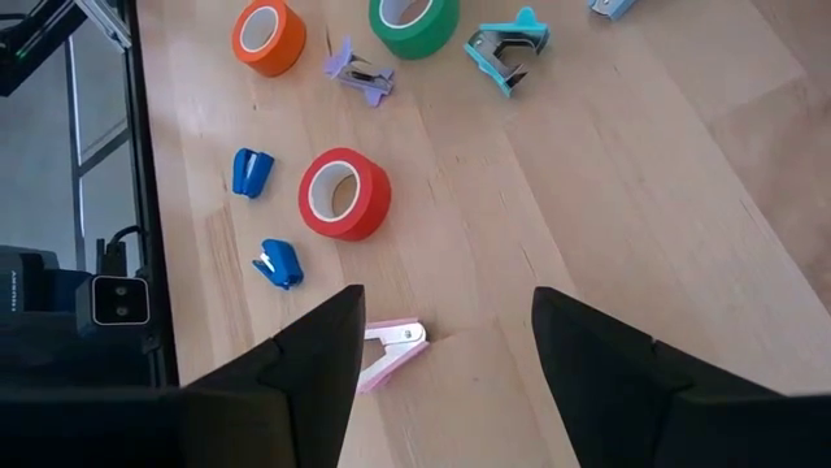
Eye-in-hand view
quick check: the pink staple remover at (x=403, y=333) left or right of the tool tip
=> left
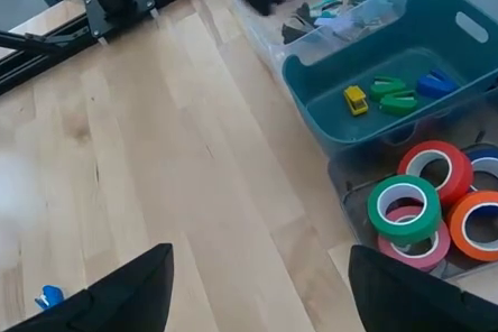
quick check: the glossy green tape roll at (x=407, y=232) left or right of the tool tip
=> right
